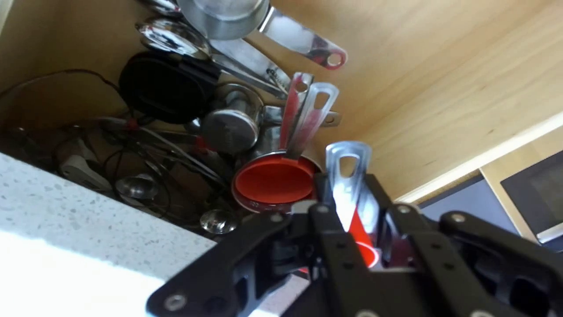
- What's the minimum gripper opening that fits around the shiny silver handle located at (280, 27) (metres)? Answer in a sentence.
- The shiny silver handle located at (280, 27) measures 0.016 meters across.
- What does the shiny silver handle located at (280, 27) measure lengthwise (metres)? Answer in a sentence.
- The real-world length of the shiny silver handle located at (280, 27) comes to approximately 0.060 meters.
- Need depth of the shiny silver handle located at (280, 27) from the camera. Report lengths in metres. Answer in a sentence.
- Looking through the camera, the shiny silver handle located at (280, 27) is about 0.203 meters away.
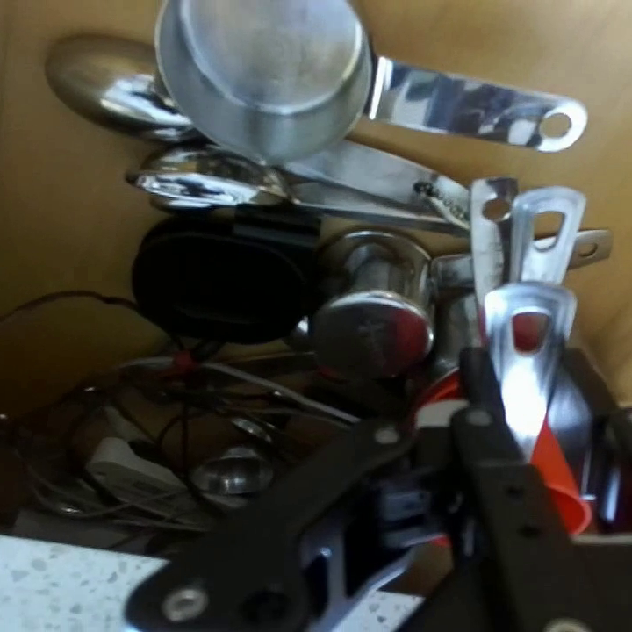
- Need depth of the shiny silver handle located at (426, 99) from the camera. Report lengths in metres. Answer in a sentence.
- Looking through the camera, the shiny silver handle located at (426, 99) is about 0.178 meters away.
